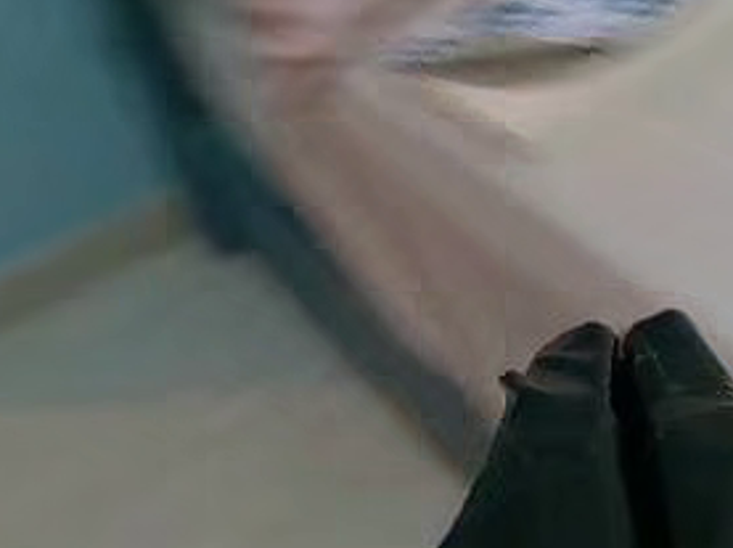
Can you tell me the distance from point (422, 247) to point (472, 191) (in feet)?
0.281

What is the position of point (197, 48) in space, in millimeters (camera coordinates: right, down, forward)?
(-154, -209, 1017)

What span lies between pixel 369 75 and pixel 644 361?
67.4cm

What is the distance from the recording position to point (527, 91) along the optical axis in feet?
2.219

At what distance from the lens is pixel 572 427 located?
0.262 feet

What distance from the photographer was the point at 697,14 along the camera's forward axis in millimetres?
694

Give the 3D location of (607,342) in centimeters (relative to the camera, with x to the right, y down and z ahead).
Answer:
(2.2, 0.6, 9.8)

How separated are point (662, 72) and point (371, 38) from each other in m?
0.216

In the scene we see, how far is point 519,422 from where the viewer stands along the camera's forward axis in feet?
0.275

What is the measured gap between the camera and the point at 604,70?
0.671 m

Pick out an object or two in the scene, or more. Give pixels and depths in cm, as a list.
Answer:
- book (559, 1): 73.8 cm

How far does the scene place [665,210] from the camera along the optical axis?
0.576 m

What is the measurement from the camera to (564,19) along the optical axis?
2.348 feet

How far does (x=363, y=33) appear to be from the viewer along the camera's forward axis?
76.2cm

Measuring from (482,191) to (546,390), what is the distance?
21.99 inches
